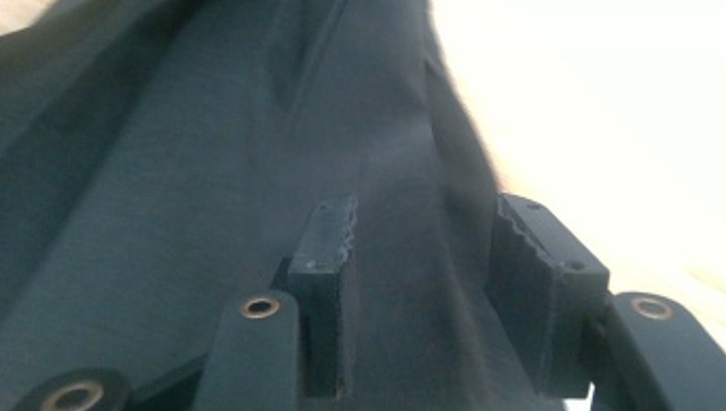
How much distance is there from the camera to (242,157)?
238 mm

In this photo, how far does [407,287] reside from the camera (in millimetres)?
194

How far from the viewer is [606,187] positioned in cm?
21.5

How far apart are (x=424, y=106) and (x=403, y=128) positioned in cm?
1.9

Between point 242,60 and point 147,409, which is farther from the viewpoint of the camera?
point 242,60

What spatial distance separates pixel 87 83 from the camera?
0.270 metres

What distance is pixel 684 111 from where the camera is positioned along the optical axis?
237mm

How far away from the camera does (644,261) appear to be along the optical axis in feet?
0.633

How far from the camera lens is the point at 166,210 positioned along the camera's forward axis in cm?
22.5

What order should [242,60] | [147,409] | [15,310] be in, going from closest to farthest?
[147,409] → [15,310] → [242,60]

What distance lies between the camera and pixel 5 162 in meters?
0.244

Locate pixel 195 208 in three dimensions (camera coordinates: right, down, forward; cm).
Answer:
(-8.0, 0.1, 22.5)

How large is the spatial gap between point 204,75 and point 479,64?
6.37 inches

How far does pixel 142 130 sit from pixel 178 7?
9.6 cm

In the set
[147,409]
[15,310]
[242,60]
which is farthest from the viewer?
[242,60]

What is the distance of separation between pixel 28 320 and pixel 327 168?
0.476ft

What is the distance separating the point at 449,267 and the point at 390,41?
0.490ft

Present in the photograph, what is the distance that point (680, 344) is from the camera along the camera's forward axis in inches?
2.35

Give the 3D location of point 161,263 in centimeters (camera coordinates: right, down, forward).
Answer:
(-9.0, 2.6, 21.1)

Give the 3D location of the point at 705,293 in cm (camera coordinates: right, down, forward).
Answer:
(14.2, 3.6, 18.2)

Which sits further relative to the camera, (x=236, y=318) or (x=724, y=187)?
(x=724, y=187)

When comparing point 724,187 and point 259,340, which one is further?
point 724,187

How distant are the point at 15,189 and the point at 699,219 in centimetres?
32.9
